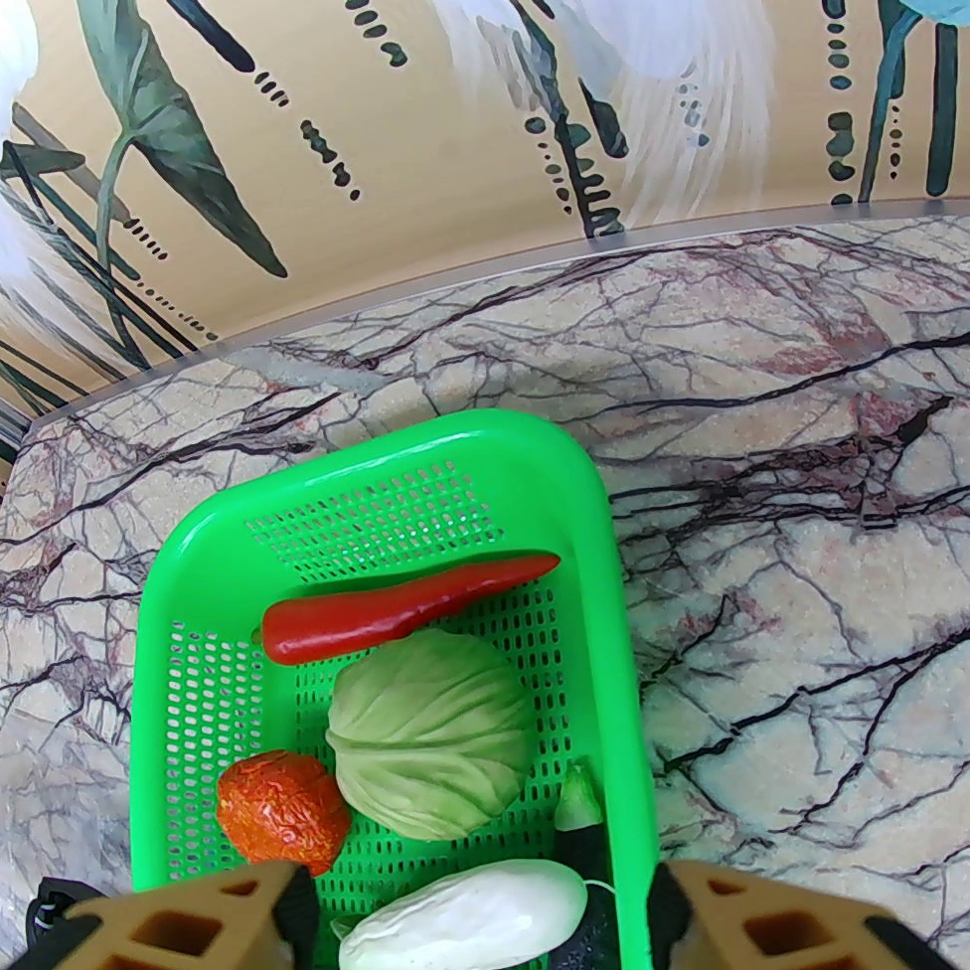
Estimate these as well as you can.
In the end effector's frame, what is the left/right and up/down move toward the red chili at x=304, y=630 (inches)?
left by 4.2 inches, then down by 5.6 inches
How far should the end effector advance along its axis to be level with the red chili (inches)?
about 9.4 inches
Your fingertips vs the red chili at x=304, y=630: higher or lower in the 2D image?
lower
